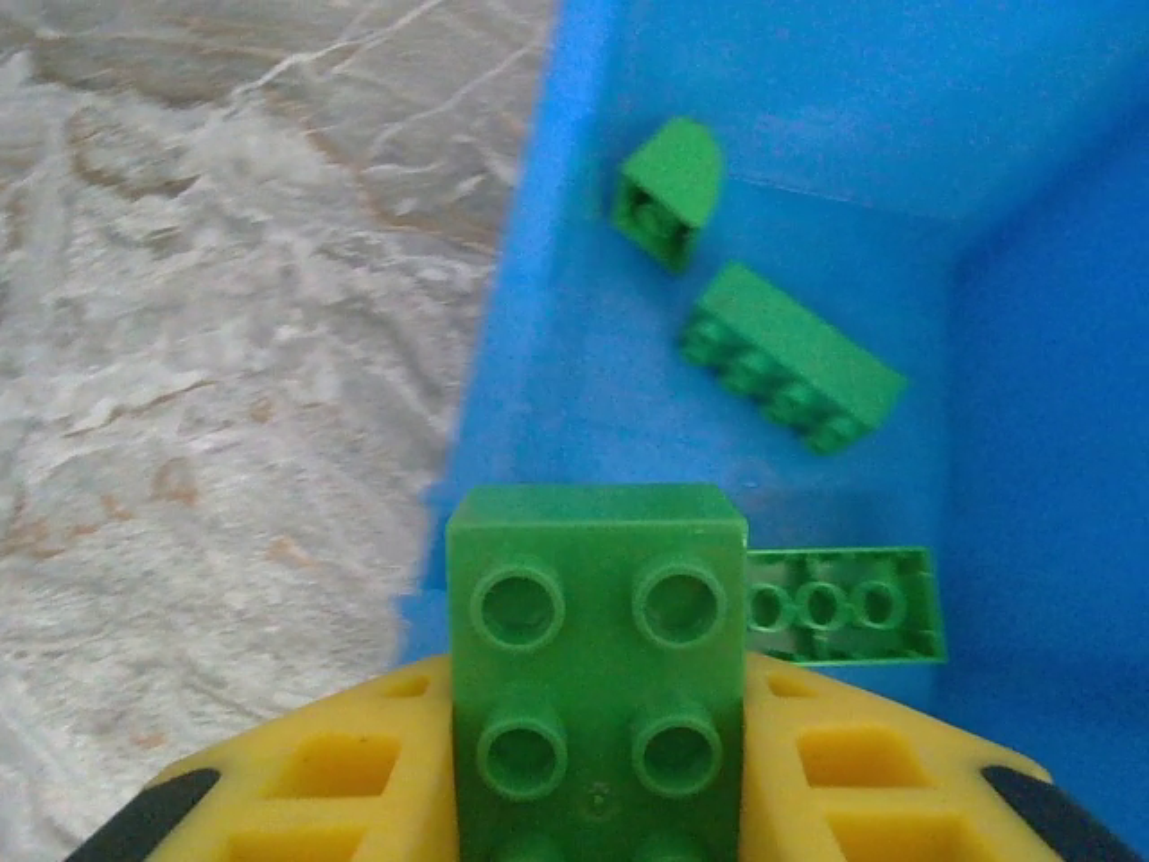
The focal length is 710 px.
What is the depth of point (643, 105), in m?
0.228
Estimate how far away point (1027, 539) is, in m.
0.187
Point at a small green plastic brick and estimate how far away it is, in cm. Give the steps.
Pixel: (596, 600)
Edge pixels: (453, 673), (744, 673)
Span in the image = 744 − 453 = 291 px
True span ≈ 3.0 cm
Depth = focal length × true span ÷ span in the image = 710 × 3.0 ÷ 291 = 7.3 cm
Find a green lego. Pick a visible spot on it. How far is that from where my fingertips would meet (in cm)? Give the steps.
Where the fingertips would meet: at (593, 697), depth ≈ 9.3 cm
Green lego: at (776, 354), depth ≈ 20.6 cm
Ahead = object depth − fingertip depth = 20.6 − 9.3 = 11.3 cm
Right of the fingertips ≈ 5.5 cm
Down from the fingertips ≈ -5.8 cm
Distance = √(ahead² + right² + down²) = √(11.3² + 5.5² + (-5.8)²) = 13.8 cm
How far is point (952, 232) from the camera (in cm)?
24.9
